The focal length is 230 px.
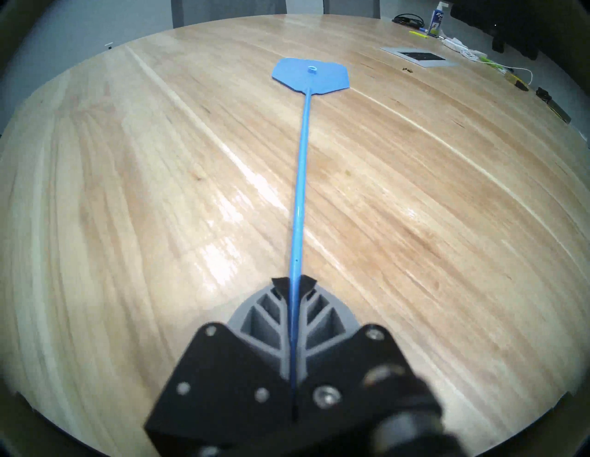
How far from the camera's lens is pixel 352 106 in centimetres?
24.7

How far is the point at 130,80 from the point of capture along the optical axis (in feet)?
0.899

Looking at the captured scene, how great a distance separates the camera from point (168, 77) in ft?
0.903

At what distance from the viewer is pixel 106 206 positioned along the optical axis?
0.142 metres

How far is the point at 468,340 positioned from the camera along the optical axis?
0.350 ft

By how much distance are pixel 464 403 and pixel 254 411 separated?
0.368 feet

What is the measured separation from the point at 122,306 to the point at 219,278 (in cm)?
5.3

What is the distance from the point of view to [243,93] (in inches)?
9.77

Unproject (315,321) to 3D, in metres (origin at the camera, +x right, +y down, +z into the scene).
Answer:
(0.009, 0.037, 0.086)

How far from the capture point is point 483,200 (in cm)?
17.3

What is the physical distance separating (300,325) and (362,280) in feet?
0.179

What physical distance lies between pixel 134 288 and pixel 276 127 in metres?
0.175

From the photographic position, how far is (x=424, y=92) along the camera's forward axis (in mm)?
305

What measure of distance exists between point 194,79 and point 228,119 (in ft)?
0.406

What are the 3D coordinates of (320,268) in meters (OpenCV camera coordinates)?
(0.016, 0.024, 0.128)

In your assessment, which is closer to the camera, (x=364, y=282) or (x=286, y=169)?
(x=364, y=282)

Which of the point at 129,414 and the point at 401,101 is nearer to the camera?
the point at 129,414

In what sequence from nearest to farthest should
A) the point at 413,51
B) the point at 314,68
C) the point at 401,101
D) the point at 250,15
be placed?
the point at 401,101, the point at 314,68, the point at 413,51, the point at 250,15

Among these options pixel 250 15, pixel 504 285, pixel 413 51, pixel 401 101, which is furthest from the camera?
pixel 250 15

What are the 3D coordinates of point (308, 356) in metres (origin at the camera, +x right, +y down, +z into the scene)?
(0.005, 0.041, 0.068)

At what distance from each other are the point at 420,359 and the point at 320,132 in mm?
193

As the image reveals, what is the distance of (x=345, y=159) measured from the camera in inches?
7.37

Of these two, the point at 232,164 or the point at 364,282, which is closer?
the point at 364,282
